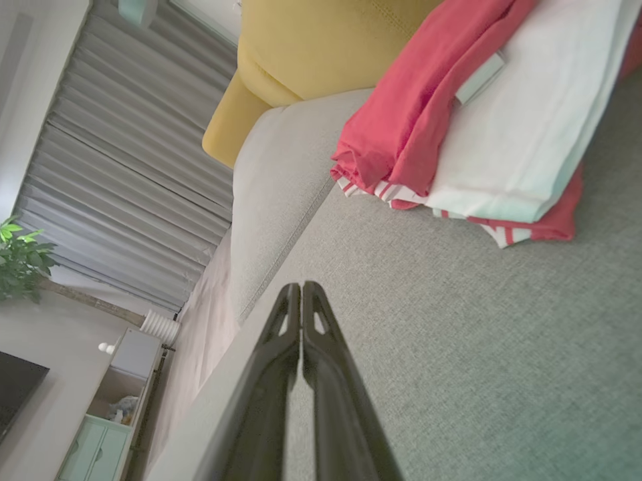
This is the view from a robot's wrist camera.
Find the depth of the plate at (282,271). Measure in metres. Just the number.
No plate in this image

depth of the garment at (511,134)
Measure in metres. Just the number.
0.16

